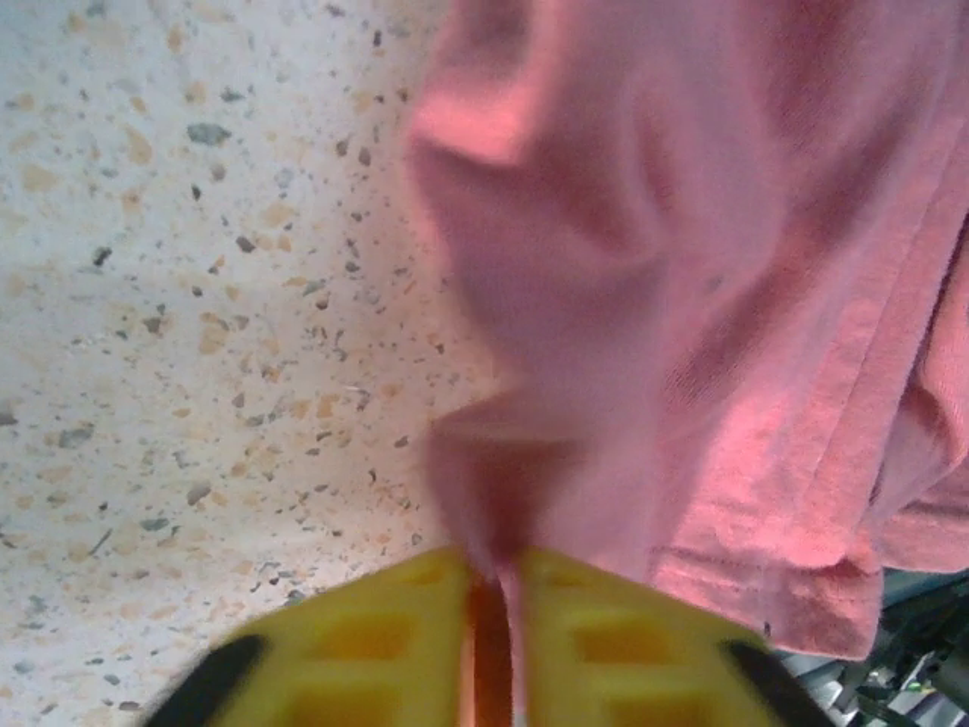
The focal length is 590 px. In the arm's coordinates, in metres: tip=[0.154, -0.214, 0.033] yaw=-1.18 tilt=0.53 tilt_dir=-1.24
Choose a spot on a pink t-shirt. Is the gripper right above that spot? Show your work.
Pink t-shirt: at (694, 205)
Spot straight below the gripper: (427, 490)
Gap right in the image: about 0.045 m
Gap up in the image: about 0.051 m
Image right, in the arm's axes = (cos(yaw), sin(yaw)) = (cos(-1.18), sin(-1.18)) = (0.381, -0.925)
Image up, in the arm's axes = (-sin(yaw), cos(yaw)) = (0.925, 0.381)
Move = gap right * image right + gap up * image up = 0.045 * (0.381, -0.925) + 0.051 * (0.925, 0.381) = (0.064, -0.022) m
Target = tip + move = (0.154, -0.214) + (0.064, -0.022) = (0.218, -0.236) m
Length of the move = sqrt(0.064^2 + (-0.022)^2) = 0.068 m
Lined up (within 0.02 m)? 0.068 >= 0.02, so no
